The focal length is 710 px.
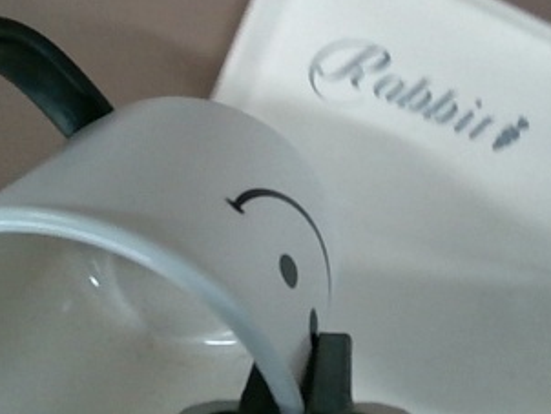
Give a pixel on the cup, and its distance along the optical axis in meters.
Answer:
(124, 234), 0.124 meters

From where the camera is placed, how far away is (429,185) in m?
0.281

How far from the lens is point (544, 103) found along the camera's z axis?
262 mm

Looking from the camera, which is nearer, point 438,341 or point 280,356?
point 280,356

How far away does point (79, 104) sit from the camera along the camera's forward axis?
0.182 m

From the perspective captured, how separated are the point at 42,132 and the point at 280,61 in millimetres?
100

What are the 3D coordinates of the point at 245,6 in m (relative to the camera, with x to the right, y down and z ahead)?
(-0.011, -0.075, 0.261)

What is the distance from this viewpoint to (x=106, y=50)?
27.4cm

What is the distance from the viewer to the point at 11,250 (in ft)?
0.639

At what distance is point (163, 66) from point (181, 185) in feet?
0.464

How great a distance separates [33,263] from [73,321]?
0.021m

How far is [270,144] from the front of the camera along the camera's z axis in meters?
0.184

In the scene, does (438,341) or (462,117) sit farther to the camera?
(438,341)

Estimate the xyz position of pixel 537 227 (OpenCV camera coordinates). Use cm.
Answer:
(10.7, 0.8, 28.3)

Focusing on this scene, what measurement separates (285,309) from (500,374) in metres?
0.204

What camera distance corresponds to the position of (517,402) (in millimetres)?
319

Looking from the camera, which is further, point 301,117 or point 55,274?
point 301,117

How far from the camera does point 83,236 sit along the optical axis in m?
0.124
